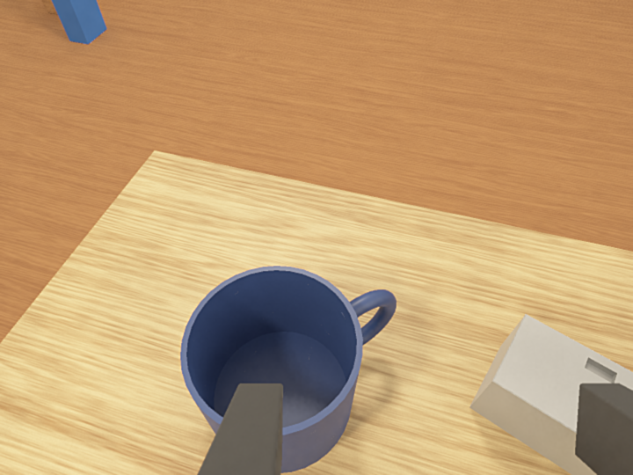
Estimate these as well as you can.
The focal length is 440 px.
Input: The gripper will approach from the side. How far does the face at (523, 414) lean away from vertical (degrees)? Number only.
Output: 0
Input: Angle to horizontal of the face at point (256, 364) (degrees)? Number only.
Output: 0
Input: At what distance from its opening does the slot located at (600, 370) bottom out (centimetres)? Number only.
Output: 0.5
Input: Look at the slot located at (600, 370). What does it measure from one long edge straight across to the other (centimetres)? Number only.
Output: 0.8
